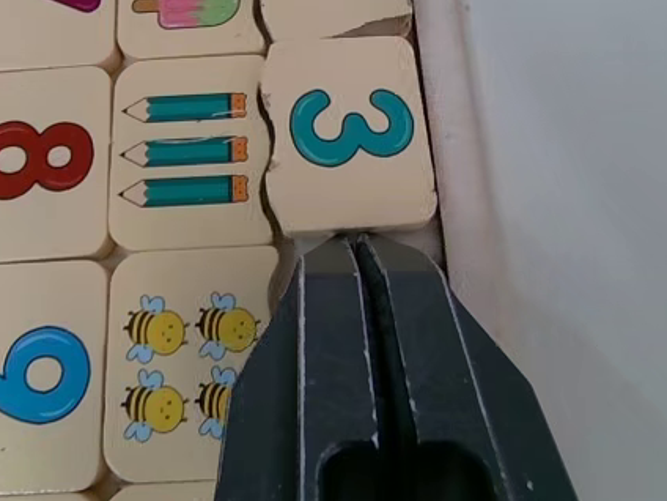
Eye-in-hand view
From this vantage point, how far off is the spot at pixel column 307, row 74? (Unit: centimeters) Approx. 10.8 centimeters
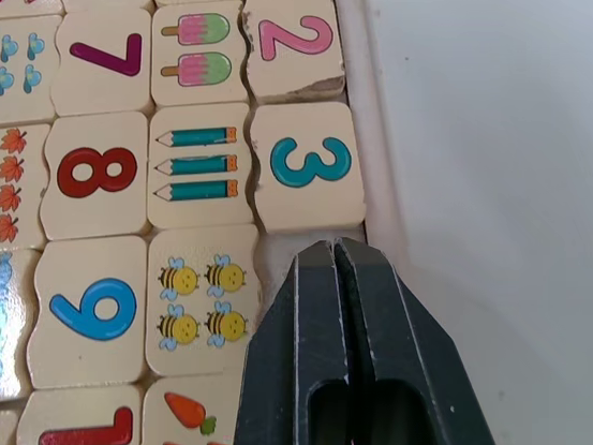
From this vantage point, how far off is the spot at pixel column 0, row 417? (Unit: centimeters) Approx. 9.4 centimeters
